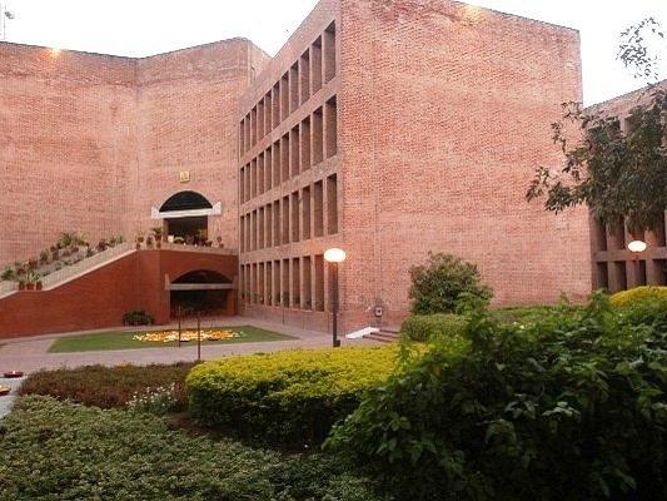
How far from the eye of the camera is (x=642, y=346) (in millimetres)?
3741

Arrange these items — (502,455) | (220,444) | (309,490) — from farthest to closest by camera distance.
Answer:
(220,444) > (309,490) > (502,455)

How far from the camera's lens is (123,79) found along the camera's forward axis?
43.9m

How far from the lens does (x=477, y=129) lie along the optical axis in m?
28.2

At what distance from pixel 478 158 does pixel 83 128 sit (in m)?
28.3

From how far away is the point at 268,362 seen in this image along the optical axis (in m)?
7.80

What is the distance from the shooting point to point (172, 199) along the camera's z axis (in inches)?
1720

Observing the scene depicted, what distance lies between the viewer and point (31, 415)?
7.99 meters

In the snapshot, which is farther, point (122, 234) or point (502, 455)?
point (122, 234)

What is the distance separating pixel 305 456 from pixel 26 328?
82.3 feet

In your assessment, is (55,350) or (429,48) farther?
(429,48)

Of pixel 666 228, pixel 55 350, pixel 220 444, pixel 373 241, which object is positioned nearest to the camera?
pixel 220 444

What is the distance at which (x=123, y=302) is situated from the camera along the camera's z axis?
3205cm

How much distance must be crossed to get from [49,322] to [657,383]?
95.4ft

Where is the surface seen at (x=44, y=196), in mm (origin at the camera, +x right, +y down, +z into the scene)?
(-19330, -3638, 40447)

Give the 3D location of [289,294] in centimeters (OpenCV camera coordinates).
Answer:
(-226, 229, 3148)

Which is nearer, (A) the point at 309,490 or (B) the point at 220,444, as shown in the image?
(A) the point at 309,490

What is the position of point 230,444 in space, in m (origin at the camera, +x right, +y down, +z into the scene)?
(-1.12, 2.11, 6.67)

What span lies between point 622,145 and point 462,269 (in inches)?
574

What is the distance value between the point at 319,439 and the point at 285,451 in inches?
15.2

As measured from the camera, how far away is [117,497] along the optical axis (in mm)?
5019

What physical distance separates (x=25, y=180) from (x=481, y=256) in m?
30.1

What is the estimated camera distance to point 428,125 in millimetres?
27111
